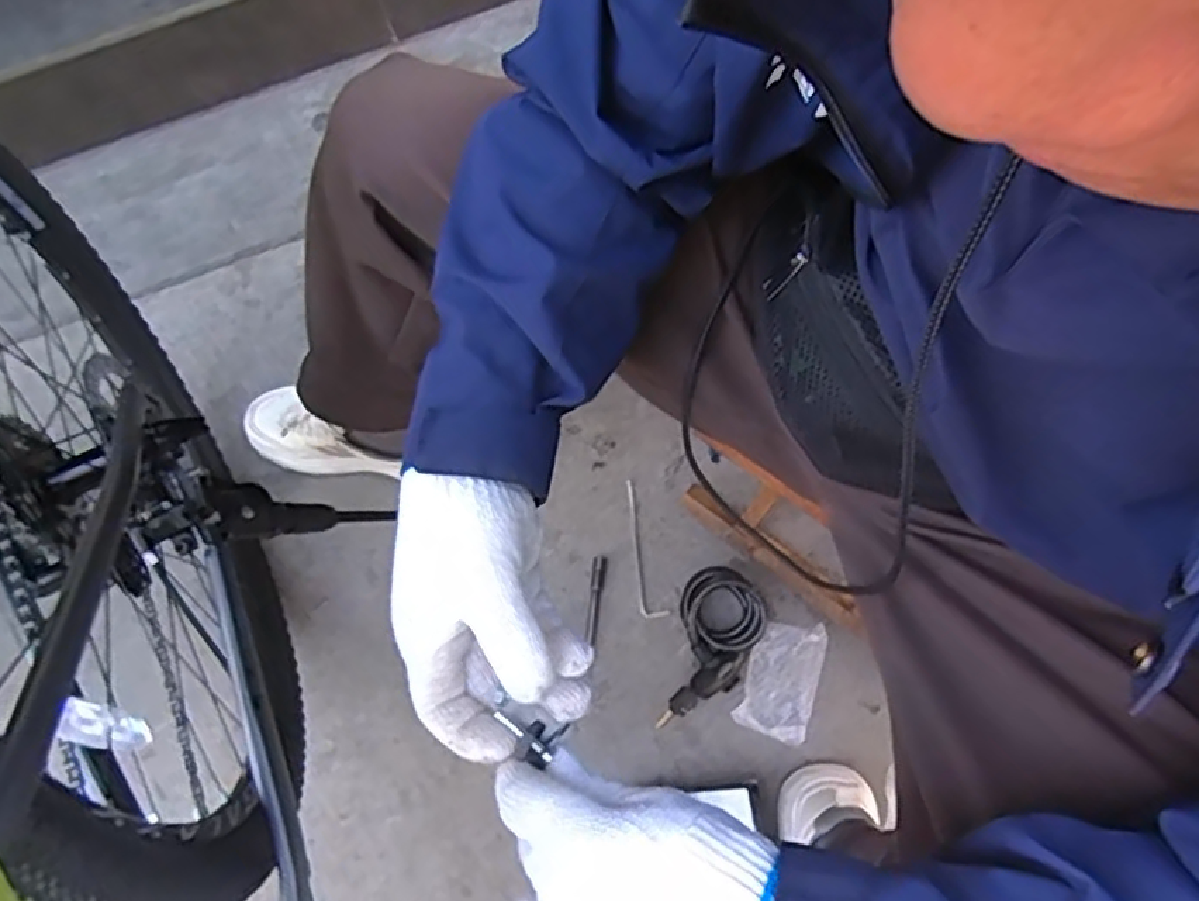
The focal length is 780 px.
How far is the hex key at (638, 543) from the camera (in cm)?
91.0
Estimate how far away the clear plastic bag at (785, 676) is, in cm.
84.6
